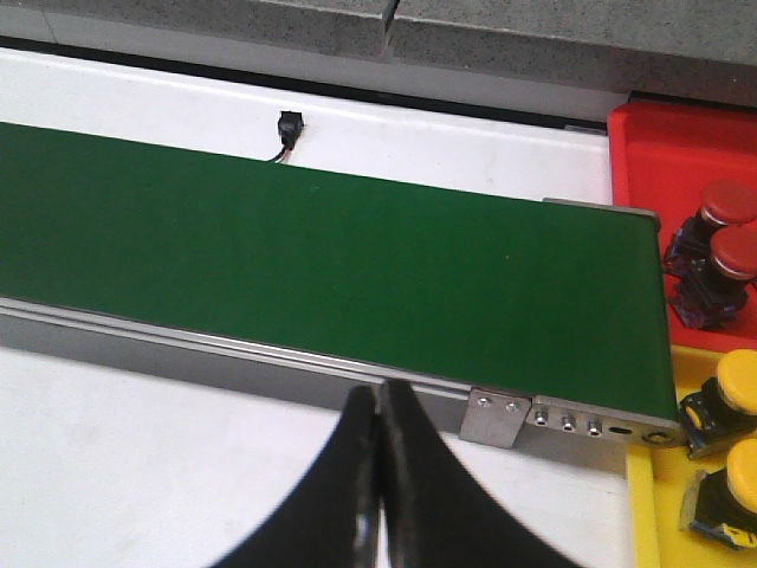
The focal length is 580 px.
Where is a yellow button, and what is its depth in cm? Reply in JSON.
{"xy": [737, 367], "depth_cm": 31.5}
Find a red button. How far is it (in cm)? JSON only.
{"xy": [729, 201], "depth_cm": 38.8}
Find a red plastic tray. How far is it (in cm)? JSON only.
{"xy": [668, 148], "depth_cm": 52.7}
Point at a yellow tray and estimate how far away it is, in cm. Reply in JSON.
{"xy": [660, 473], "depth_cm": 35.4}
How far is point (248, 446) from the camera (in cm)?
37.0
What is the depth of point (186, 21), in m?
0.548
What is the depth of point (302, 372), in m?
0.343
